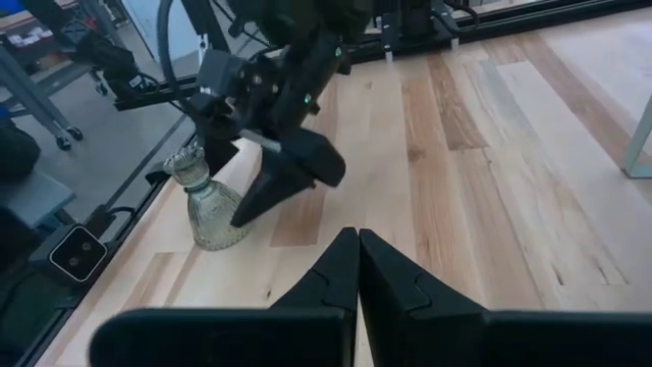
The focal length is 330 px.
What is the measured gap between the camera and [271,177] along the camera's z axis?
0.294 metres

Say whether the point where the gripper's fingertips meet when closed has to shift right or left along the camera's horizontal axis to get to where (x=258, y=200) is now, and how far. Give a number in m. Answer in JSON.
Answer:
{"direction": "left", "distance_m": 0.073}

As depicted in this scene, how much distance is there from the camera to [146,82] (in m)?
0.691

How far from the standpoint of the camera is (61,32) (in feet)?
1.835

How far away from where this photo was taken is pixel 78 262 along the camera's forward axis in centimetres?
31.7

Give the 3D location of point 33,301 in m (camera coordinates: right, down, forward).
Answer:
(-0.296, 0.116, 0.331)

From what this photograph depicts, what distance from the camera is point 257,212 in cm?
30.2

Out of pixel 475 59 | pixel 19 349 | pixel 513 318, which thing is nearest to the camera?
pixel 513 318

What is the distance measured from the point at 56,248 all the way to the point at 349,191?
0.280 m

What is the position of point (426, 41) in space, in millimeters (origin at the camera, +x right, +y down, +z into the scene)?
(161, -235, 538)

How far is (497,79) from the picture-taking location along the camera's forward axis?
0.437m

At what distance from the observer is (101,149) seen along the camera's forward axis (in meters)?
2.420

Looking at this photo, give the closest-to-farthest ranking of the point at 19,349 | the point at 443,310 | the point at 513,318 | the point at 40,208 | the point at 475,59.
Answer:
the point at 513,318
the point at 443,310
the point at 19,349
the point at 475,59
the point at 40,208

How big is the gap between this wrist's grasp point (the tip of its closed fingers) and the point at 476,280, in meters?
0.168

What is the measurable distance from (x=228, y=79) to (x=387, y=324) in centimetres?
25.1

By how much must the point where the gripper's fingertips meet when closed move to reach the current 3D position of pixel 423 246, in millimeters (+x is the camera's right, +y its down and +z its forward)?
(67, 31, 161)

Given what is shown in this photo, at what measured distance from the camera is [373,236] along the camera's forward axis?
9.7cm

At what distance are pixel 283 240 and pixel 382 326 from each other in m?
0.246

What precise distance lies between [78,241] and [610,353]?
396mm

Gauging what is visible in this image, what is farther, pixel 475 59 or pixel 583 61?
pixel 475 59

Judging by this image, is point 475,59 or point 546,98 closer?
point 546,98

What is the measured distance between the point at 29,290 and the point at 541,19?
2.513 ft

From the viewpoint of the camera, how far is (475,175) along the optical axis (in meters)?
0.315

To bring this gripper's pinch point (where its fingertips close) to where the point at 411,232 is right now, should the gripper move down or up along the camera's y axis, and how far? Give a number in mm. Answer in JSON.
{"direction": "down", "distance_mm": 22}

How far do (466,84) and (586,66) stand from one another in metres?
0.140

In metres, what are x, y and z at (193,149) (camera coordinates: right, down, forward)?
(-0.123, -0.033, 0.303)

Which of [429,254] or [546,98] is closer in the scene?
[429,254]
